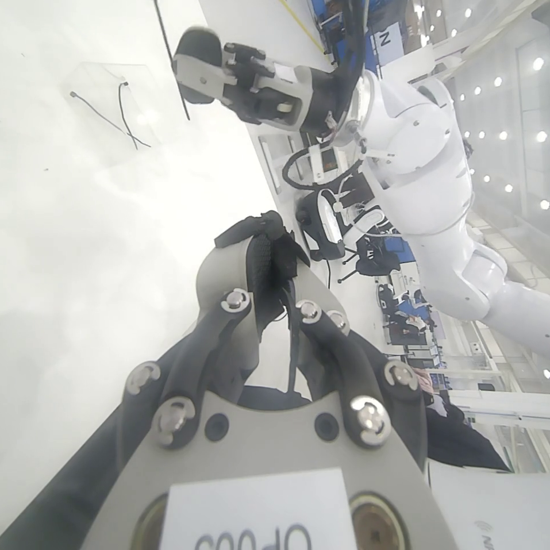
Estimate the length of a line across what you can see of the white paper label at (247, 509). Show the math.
Actual size: about 3.3 cm
Opposite edges: (166, 509), (349, 509)
Size in the image = 349 - 166 = 183 px
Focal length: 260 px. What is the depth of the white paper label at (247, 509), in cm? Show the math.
Distance = focal length * actual size / size in the image = 260 * 3.3 / 183 = 4.7 cm
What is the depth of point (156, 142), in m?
0.368
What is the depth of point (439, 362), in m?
4.686
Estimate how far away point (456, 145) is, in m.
0.296
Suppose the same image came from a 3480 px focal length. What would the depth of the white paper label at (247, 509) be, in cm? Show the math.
Distance = focal length * actual size / size in the image = 3480 * 3.3 / 183 = 62.8 cm
